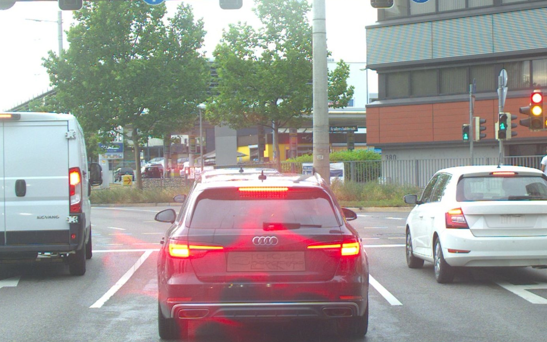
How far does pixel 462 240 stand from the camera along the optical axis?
16127mm

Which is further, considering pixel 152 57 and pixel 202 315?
pixel 152 57

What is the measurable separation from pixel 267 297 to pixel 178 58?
4995 centimetres

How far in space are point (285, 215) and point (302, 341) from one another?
112 cm

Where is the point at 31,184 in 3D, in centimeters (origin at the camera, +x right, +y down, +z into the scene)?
(-318, 18, 1773)

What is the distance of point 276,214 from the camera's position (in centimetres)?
1068

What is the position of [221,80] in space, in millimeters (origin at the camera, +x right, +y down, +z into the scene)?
(-2470, -4293, 64278)

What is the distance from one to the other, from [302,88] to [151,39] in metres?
11.1

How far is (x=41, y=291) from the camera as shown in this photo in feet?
52.4

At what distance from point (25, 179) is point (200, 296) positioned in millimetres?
7650

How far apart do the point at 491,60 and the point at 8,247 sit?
48.1 m

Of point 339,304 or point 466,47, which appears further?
point 466,47

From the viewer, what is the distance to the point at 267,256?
34.9 feet

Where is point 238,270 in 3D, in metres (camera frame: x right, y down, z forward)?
(-0.28, 0.78, 10.67)

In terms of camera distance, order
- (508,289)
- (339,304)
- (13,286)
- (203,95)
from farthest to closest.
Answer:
(203,95) > (13,286) > (508,289) > (339,304)

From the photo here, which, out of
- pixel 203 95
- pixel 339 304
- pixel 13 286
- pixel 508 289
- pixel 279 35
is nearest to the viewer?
pixel 339 304

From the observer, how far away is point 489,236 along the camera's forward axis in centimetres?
1609

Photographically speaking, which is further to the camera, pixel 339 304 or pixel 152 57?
pixel 152 57

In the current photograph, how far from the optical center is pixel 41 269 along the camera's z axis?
1940 centimetres

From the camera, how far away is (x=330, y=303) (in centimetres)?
1061

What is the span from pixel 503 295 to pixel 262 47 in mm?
38939

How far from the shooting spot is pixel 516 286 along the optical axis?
1608cm

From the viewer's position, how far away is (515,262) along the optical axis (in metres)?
16.1
